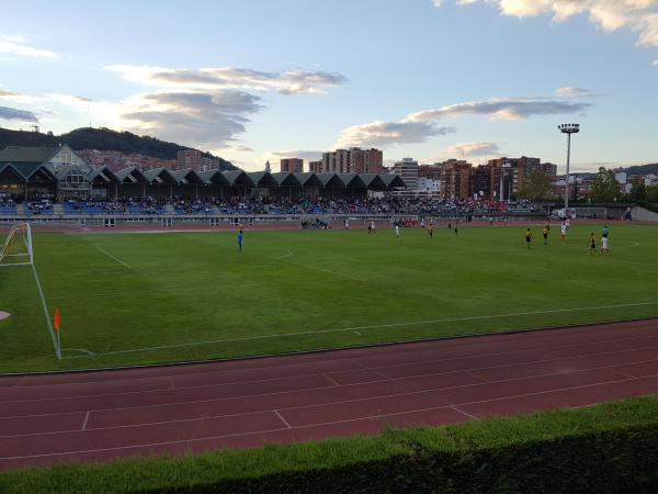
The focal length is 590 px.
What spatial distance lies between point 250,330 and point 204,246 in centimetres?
2989

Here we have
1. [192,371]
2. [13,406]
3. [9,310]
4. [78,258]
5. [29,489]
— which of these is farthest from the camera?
[78,258]

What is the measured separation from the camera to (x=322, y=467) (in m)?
6.67

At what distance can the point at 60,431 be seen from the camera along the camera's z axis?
33.8 feet

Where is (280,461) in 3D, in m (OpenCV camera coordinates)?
(-0.57, 2.49, 6.81)

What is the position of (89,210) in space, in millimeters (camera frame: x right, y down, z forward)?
(-31835, -4881, 77938)

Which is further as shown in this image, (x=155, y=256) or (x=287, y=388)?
(x=155, y=256)

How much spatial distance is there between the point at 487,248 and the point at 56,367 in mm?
36633

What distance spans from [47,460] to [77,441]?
29.8 inches

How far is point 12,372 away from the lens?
13609 mm

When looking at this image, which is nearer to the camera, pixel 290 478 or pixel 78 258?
pixel 290 478

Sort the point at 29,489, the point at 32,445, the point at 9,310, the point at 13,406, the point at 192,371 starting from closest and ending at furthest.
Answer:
the point at 29,489, the point at 32,445, the point at 13,406, the point at 192,371, the point at 9,310

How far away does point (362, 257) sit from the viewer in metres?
39.0

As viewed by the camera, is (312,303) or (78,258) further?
(78,258)

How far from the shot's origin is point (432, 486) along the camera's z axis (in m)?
7.07

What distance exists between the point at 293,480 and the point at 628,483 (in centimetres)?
468

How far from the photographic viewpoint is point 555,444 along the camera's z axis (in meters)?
7.54

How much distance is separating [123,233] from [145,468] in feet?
194

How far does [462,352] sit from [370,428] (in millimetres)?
5829

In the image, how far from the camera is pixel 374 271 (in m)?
31.9

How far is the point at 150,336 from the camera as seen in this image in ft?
57.3

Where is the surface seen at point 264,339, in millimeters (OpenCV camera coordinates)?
(-1868, 2698, 17078)

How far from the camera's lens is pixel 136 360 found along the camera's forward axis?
14.8 m
